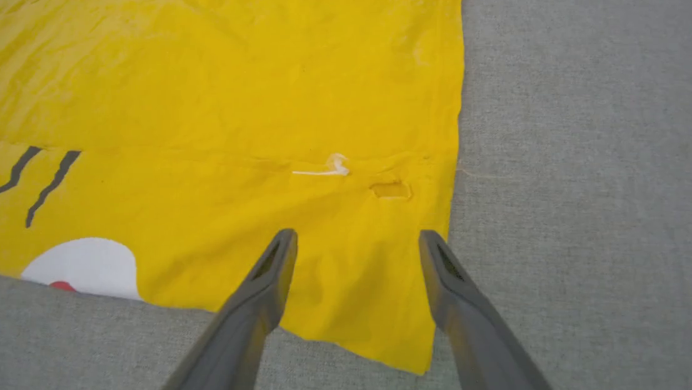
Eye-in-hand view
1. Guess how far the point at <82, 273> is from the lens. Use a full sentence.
In this image, the depth of the point at <82, 273> is roughly 15.4 centimetres.
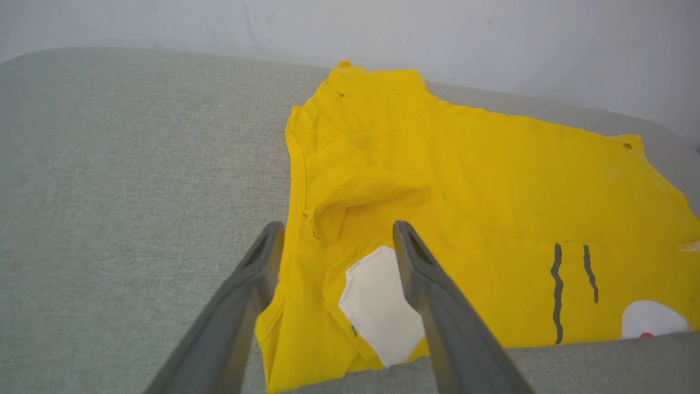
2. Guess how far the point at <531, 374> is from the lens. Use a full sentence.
In this image, the depth of the point at <531, 374> is roughly 17.7 centimetres.
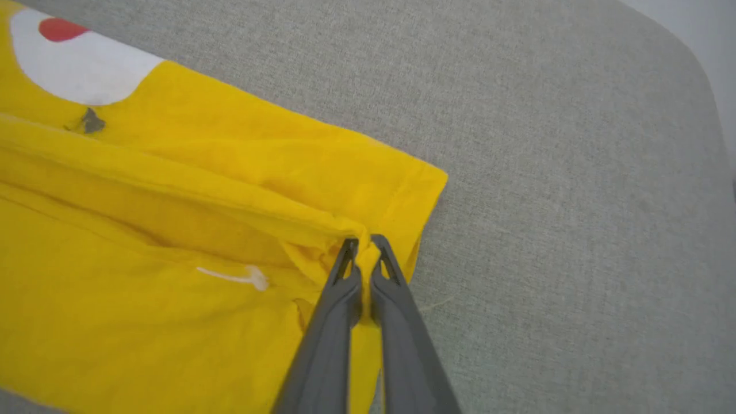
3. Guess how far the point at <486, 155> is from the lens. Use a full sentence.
In this image, the depth of the point at <486, 155> is roughly 15.8 centimetres.
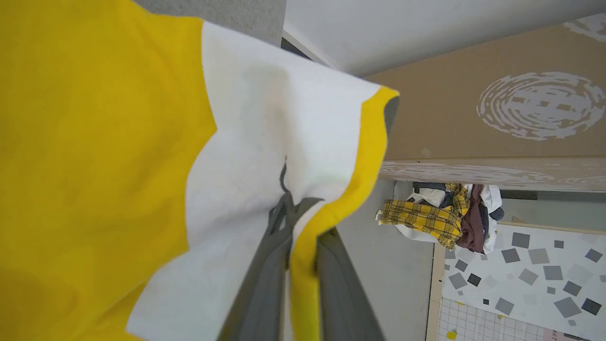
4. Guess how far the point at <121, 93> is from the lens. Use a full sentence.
In this image, the depth of the point at <121, 93> is roughly 13.8 centimetres.
